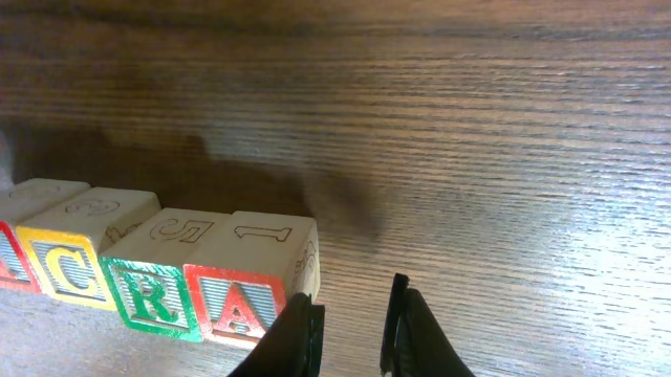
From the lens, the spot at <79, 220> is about 11 centimeters away.
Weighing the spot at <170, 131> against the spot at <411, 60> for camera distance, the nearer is the spot at <411, 60>.
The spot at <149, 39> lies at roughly 10 centimeters from the camera.
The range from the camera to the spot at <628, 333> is 10 centimeters.
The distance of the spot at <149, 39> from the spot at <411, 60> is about 8 centimeters.
